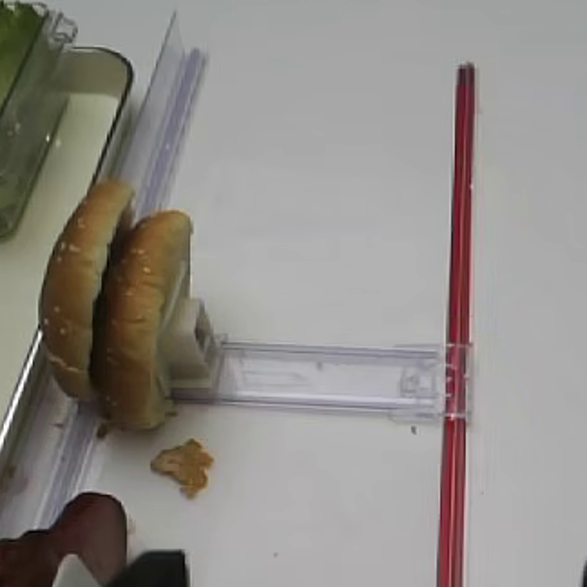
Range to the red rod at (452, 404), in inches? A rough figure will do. 16 inches from the camera.
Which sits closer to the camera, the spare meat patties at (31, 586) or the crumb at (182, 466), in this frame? Going with the spare meat patties.
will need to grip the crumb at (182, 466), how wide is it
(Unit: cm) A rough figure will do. I'd estimate 2 centimeters.
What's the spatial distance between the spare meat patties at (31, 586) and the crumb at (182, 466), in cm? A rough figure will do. My estimate is 9 centimeters.
